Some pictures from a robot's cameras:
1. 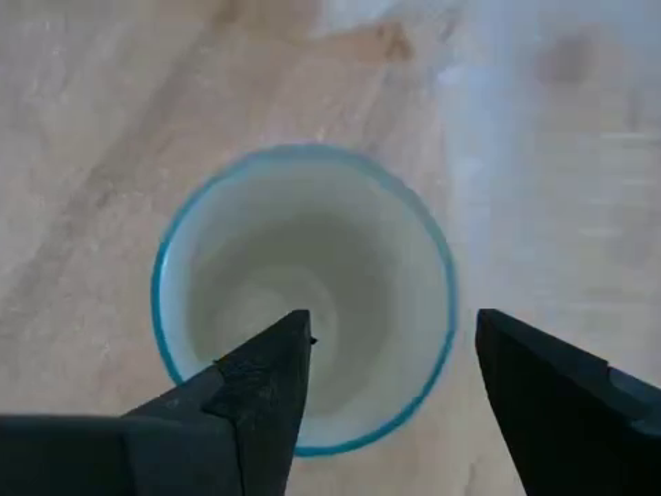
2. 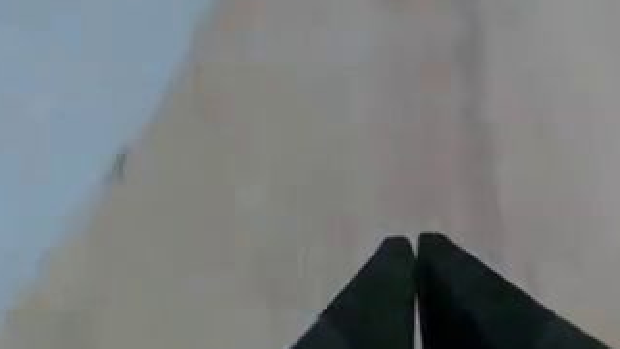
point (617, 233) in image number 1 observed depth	30 centimetres
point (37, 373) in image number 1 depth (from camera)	19 centimetres
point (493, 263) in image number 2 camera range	19 centimetres
